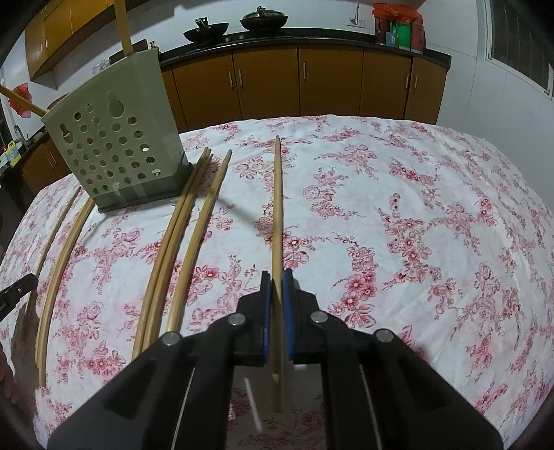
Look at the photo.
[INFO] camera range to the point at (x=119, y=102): 114 mm
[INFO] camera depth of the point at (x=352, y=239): 149 mm
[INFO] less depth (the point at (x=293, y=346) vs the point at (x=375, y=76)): the point at (x=293, y=346)
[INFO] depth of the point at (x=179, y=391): 47 mm
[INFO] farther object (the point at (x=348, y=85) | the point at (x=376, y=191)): the point at (x=348, y=85)
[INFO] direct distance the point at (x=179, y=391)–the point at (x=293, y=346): 42 mm
